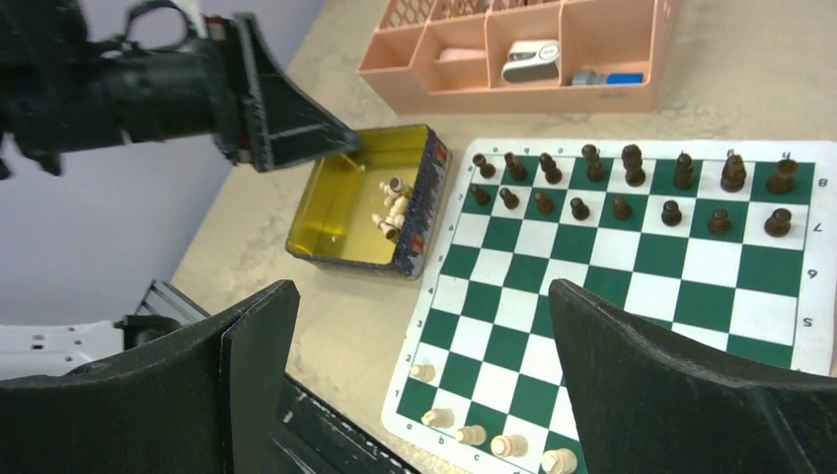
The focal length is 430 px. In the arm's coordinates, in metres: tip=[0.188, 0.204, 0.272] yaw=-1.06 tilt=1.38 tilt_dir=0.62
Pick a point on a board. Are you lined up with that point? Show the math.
Board: pixel (736, 286)
Where the gripper would land if it went straight down: (583, 382)
Error right in the image ≈ 0.125 m
Error up in the image ≈ 0.061 m
Image right, in the arm's axes = (cos(yaw), sin(yaw)) = (cos(-1.06), sin(-1.06)) = (0.489, -0.872)
Image up, in the arm's axes = (-sin(yaw), cos(yaw)) = (0.872, 0.489)
Move = error right · image right + error up · image up = 0.125 · (0.489, -0.872) + 0.061 · (0.872, 0.489) = (0.114, -0.079) m
Goal = tip + move = (0.188, 0.204) + (0.114, -0.079) = (0.302, 0.125) m
Length of the move = √(0.114² + (-0.079)²) = 0.139 m
Lined up (within 0.02 m)? 0.139 ≥ 0.02, so no
